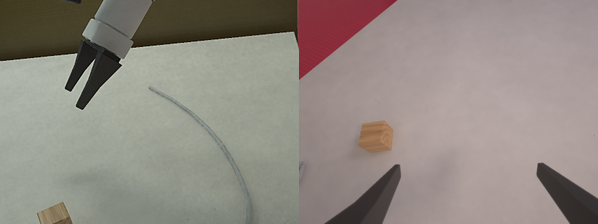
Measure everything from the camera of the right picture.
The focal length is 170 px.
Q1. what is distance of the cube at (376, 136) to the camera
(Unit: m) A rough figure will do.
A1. The cube at (376, 136) sits about 0.22 m away.

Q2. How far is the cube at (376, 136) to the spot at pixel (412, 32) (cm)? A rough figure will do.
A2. Just about 26 cm.

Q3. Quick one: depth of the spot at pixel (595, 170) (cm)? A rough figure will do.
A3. Roughly 19 cm.

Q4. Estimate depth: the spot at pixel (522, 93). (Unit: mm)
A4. I'd estimate 259 mm.

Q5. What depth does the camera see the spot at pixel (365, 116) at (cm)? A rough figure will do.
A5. Depth: 28 cm.

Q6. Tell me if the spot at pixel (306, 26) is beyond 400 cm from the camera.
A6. no

